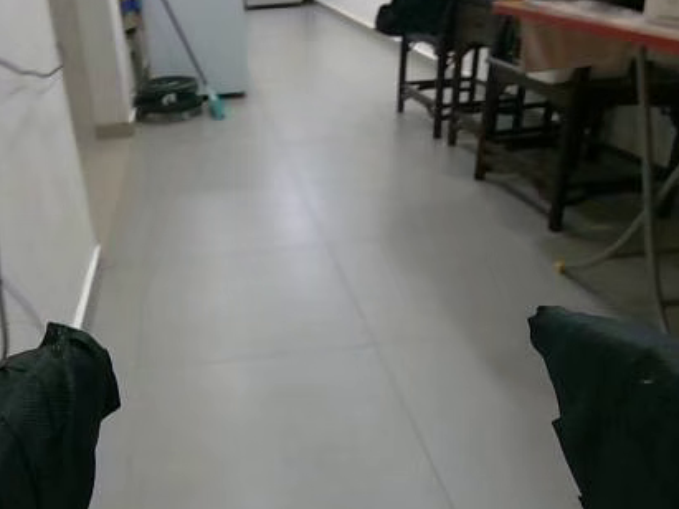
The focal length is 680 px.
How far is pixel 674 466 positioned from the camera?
2.97 inches

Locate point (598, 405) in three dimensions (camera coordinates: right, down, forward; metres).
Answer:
(0.033, 0.019, 0.090)

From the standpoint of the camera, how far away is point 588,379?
93mm

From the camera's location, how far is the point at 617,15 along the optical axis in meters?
1.225

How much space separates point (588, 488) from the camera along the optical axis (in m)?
0.091

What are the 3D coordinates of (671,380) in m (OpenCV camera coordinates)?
(0.036, 0.014, 0.078)

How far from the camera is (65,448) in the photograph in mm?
78

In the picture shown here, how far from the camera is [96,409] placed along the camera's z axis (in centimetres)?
10.0

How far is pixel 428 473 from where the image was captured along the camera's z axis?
115.3cm

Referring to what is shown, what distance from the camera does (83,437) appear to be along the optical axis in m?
0.089

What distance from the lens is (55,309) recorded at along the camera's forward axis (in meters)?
1.244
